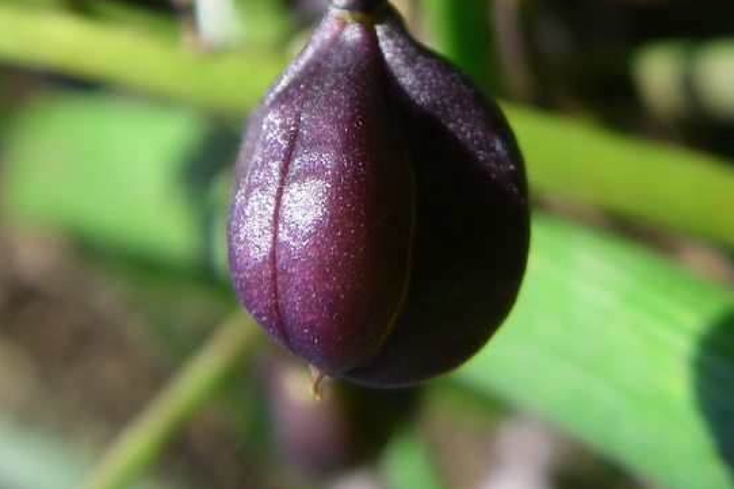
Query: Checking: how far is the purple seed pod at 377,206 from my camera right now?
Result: Approximately 0.051 m.
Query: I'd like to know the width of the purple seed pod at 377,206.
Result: Approximately 0.009 m.
